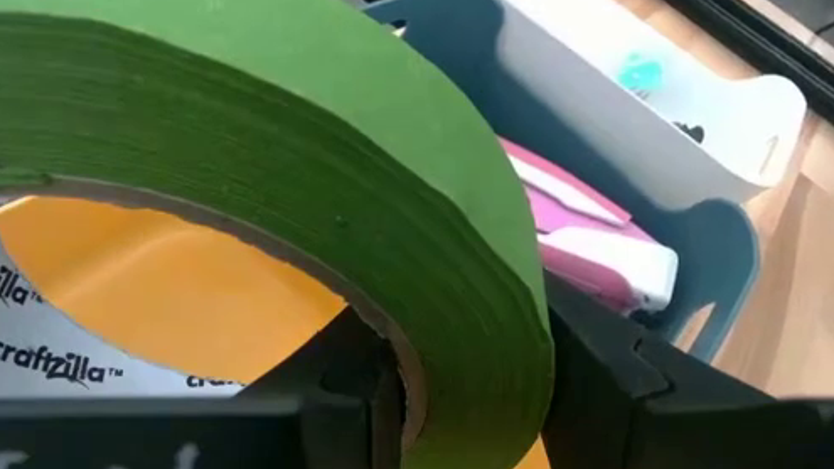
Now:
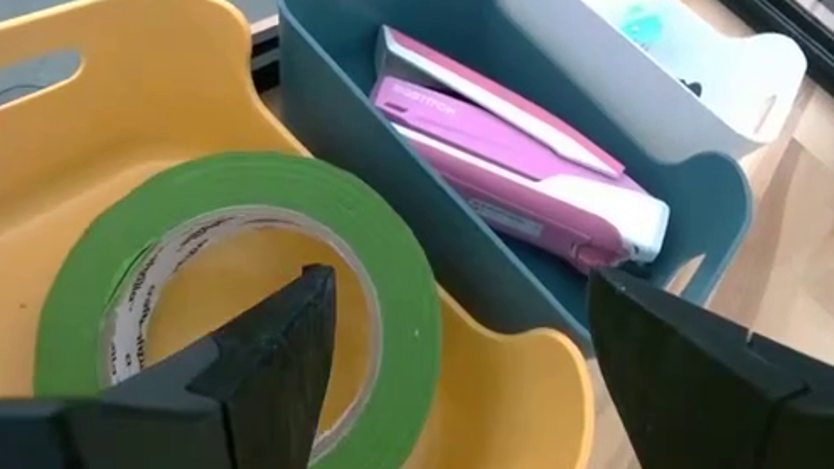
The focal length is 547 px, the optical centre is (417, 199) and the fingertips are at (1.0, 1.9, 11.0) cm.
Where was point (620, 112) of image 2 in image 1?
[623, 161]
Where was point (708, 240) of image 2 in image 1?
[718, 287]
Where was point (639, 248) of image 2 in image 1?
[649, 297]
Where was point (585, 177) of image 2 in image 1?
[592, 228]
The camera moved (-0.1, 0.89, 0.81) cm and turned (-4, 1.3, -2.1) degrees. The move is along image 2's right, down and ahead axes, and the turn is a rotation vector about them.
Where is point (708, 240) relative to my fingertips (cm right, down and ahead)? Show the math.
In image 1: (718, 287)
Lens distortion: small
Corrected for the turn = (718, 287) rotated by (4, -1.3, 2.1) degrees = (697, 258)
Parallax in y = 258 - 240 = 18 px
Pixels from centre = 258 - 199 = 59 px
Depth = (focal length * move down - pixels from centre * move ahead) / parallax = (547 * 0.89 - 59 * 0.81) / 18 = (486.83 - 47.79) / 18 = 439.04 / 18 = 24.4 cm
Right of the camera = (x - centre x) * depth / focal length = (708 - 417) * 24.4 / 547 = 13.0 cm
Down from the camera = (y - centre y) * depth / focal length = (240 - 199) * 24.4 / 547 = 1.8 cm
From the fingertips = (right, down, depth) - fingertips = (13.0, 1.8, 24.4) - (1.0, 1.9, 11.0) = (12.0, -0.1, 13.4) cm
If I closed now, would that point be between the fingertips? no
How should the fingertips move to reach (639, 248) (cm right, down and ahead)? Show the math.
In image 1: (649, 297)
Lens distortion: small
Corrected for the turn = (649, 297) rotated by (4, -1.3, 2.1) degrees = (629, 265)
Parallax in y = 265 - 248 = 17 px
Pixels from centre = 265 - 199 = 66 px
Depth = (focal length * move down - pixels from centre * move ahead) / parallax = (547 * 0.89 - 66 * 0.81) / 17 = (486.83 - 53.46) / 17 = 433.37 / 17 = 25.5 cm
Right of the camera = (x - centre x) * depth / focal length = (639 - 417) * 25.5 / 547 = 10.3 cm
Down from the camera = (y - centre y) * depth / focal length = (248 - 199) * 25.5 / 547 = 2.3 cm
From the fingertips = (right, down, depth) - fingertips = (10.3, 2.3, 25.5) - (1.0, 1.9, 11.0) = (9.3, 0.4, 14.5) cm
If I closed now, would that point be between the fingertips? no
